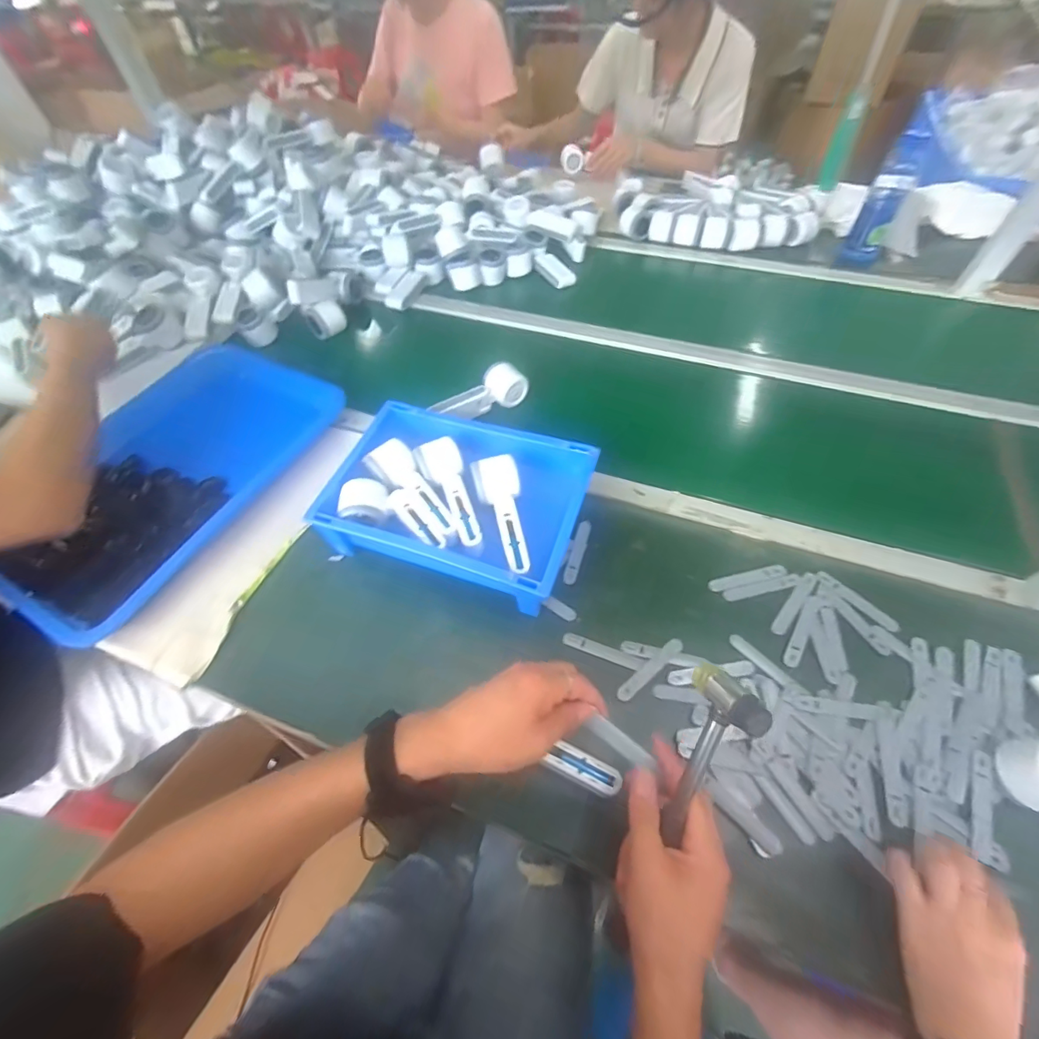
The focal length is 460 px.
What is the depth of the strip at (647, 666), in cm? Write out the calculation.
Endpoints: (618, 700), (679, 639)
Physical size: about 9.3 cm
Size in pixels = sqrt((679 - 618)^2 + (700 - 639)^2) = 86 px
Depth = focal length * physical size / size in pixels = 460 * 9.3 / 86 = 49.7 cm
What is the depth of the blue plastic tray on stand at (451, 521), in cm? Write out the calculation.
Endpoints: (331, 477), (566, 553)
Physical size: about 31.9 cm
Size in pixels = sqrt((566 - 331)^2 + (553 - 477)^2) = 247 px
Depth = focal length * physical size / size in pixels = 460 * 31.9 / 247 = 59.4 cm
